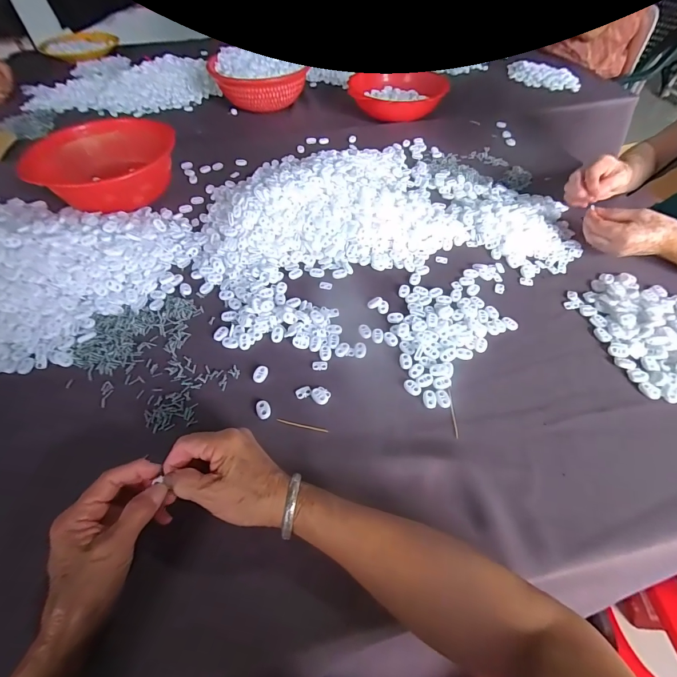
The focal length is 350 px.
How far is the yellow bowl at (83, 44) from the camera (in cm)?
122.2
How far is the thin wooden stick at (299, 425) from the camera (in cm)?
40.3
